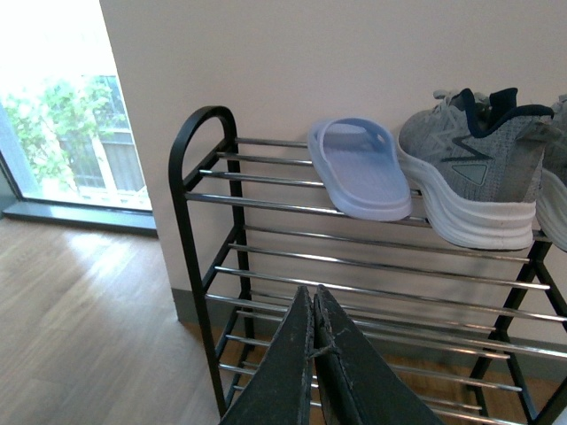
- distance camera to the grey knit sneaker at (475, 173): 28.2 cm
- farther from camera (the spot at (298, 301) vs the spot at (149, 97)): the spot at (149, 97)
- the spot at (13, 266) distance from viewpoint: 113.2 cm
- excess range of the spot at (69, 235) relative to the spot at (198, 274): 78.1 cm
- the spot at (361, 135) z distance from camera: 44.6 cm
